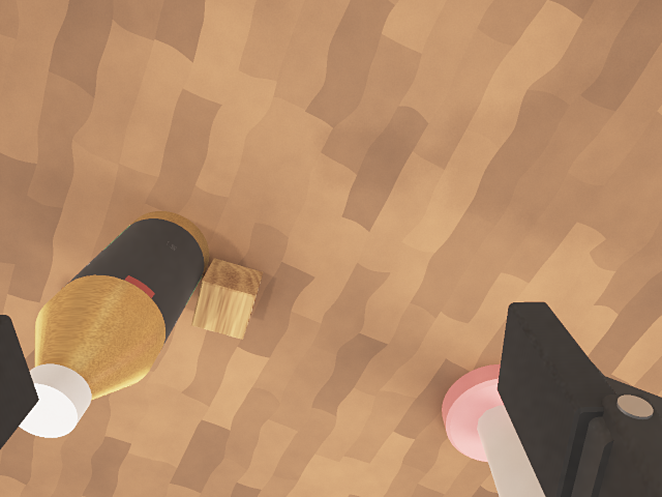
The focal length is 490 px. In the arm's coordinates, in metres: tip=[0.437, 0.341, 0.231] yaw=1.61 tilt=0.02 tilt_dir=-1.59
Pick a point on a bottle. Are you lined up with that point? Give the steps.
Bottle: at (113, 318)
Spot straight below the gripper: (314, 135)
Error right in the image ≈ -0.096 m
Error up in the image ≈ -0.062 m
Image right, in the arm's axes = (cos(yaw), sin(yaw)) = (cos(1.61), sin(1.61)) = (-0.039, 0.999)
Image up, in the arm's axes = (-sin(yaw), cos(yaw)) = (-0.999, -0.039)
Move = error right · image right + error up · image up = -0.096 · (-0.039, 0.999) + (-0.062) · (-0.999, -0.039) = (0.066, -0.093) m
Target = tip + move = (0.437, 0.341) + (0.066, -0.093) = (0.503, 0.248) m
Length of the move = √(0.066² + (-0.093)²) = 0.114 m
Lined up (within 0.02 m)? 0.114 ≥ 0.02, so no
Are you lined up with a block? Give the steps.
Block: at (227, 298)
Spot straight below the gripper: (314, 135)
Error right in the image ≈ -0.062 m
Error up in the image ≈ -0.102 m
Image right, in the arm's axes = (cos(yaw), sin(yaw)) = (cos(1.61), sin(1.61)) = (-0.039, 0.999)
Image up, in the arm's axes = (-sin(yaw), cos(yaw)) = (-0.999, -0.039)
Move = error right · image right + error up · image up = -0.062 · (-0.039, 0.999) + (-0.102) · (-0.999, -0.039) = (0.104, -0.058) m
Target = tip + move = (0.437, 0.341) + (0.104, -0.058) = (0.541, 0.283) m
Length of the move = √(0.104² + (-0.058)²) = 0.119 m
Lined up (within 0.02 m)? 0.119 ≥ 0.02, so no
